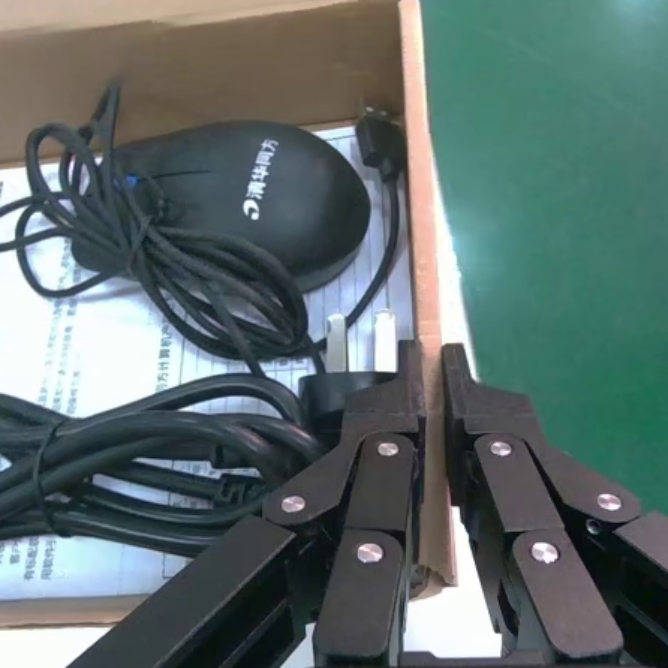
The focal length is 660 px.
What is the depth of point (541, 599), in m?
0.079
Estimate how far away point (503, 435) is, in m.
0.118
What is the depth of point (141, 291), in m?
0.236
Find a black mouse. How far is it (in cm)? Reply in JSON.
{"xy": [249, 180], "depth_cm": 21.1}
